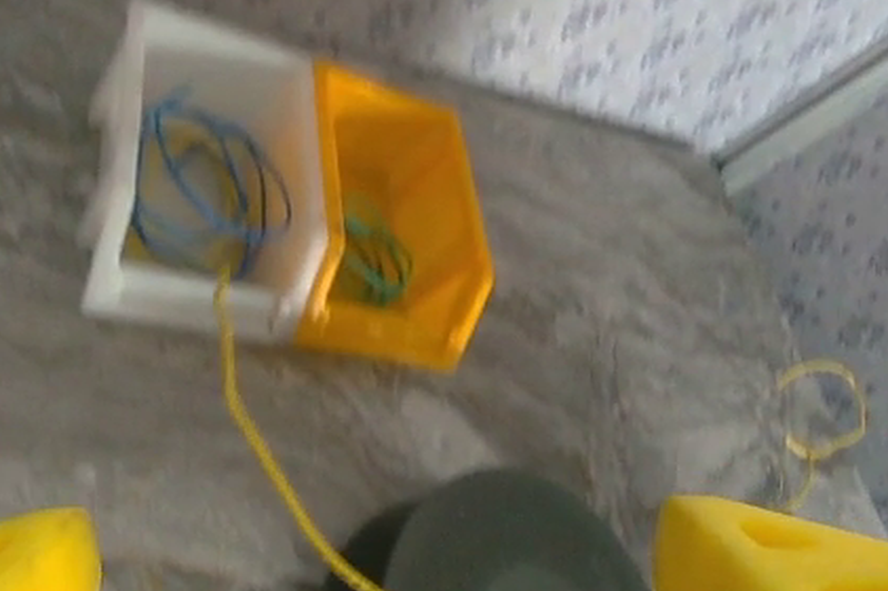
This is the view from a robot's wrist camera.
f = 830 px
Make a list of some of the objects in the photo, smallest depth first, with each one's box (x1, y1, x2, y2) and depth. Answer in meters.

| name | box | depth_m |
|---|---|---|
| blue cable | [131, 89, 291, 281] | 0.532 |
| green cable | [344, 209, 413, 308] | 0.568 |
| orange plastic bin | [295, 61, 494, 369] | 0.610 |
| yellow rope | [776, 359, 869, 513] | 0.774 |

